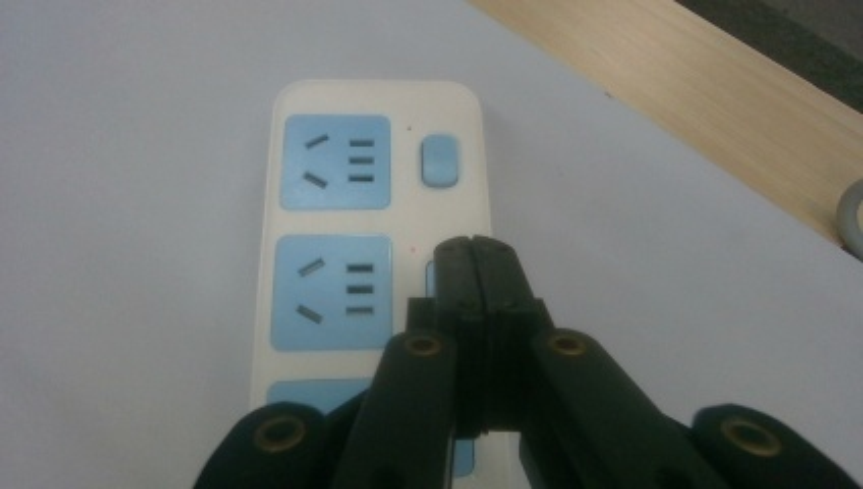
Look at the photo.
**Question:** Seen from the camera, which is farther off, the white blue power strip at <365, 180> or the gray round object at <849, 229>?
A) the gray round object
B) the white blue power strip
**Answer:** A

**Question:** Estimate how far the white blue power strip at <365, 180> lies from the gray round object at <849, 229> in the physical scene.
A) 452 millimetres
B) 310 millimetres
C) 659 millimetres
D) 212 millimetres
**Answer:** D

